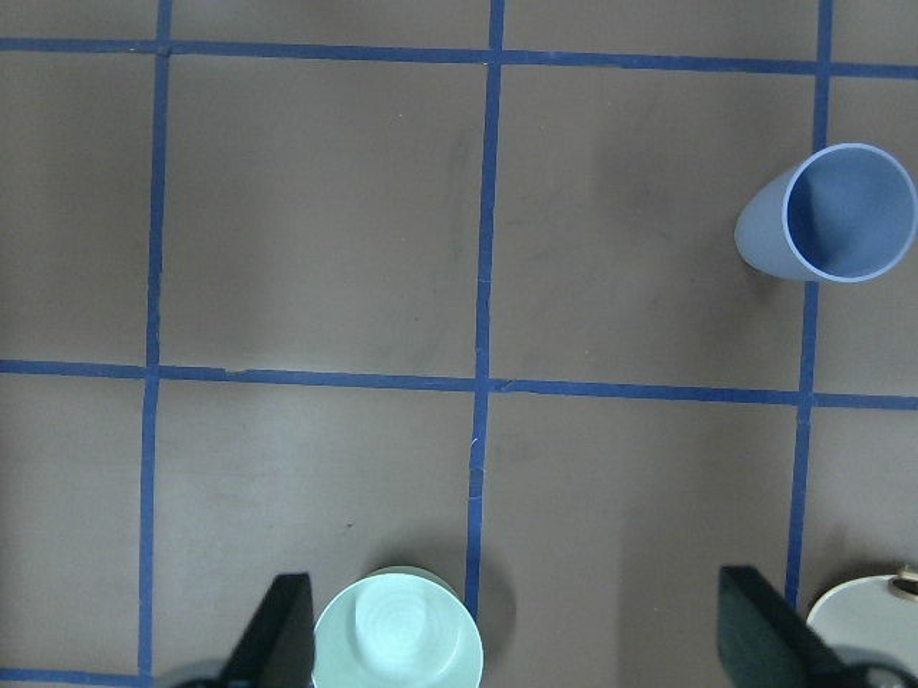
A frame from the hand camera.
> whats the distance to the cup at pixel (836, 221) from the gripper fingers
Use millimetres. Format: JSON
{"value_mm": 403}
